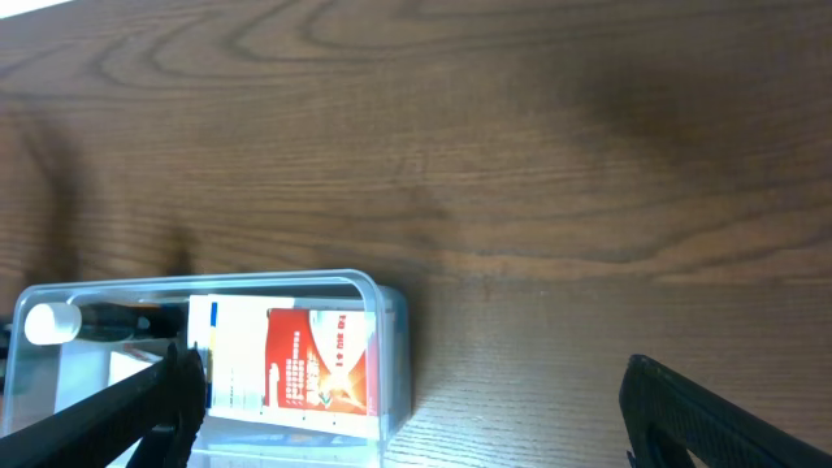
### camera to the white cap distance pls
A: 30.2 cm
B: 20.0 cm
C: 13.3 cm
A

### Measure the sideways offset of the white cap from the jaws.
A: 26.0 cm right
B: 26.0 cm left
B

